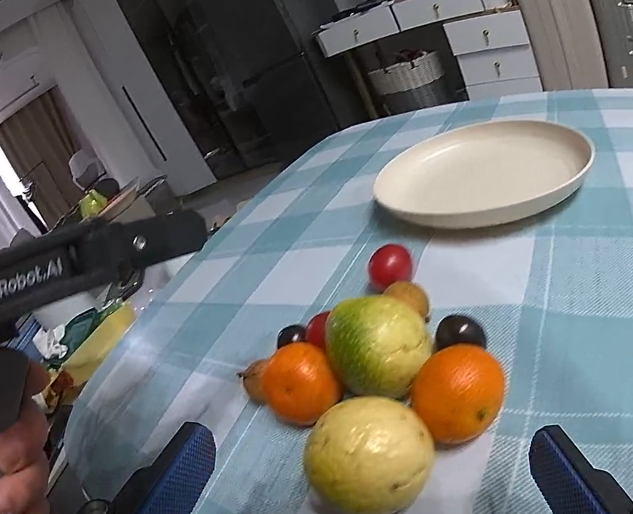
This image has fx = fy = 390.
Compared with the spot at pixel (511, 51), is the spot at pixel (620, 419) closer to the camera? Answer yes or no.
yes
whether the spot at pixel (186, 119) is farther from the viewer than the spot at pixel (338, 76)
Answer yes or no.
yes
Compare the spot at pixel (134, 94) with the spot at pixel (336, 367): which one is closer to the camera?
the spot at pixel (336, 367)
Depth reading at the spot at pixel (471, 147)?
38cm
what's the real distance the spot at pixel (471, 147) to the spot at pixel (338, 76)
207cm
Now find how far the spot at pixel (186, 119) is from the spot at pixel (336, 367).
345cm
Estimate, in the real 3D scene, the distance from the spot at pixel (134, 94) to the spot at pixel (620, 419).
404cm
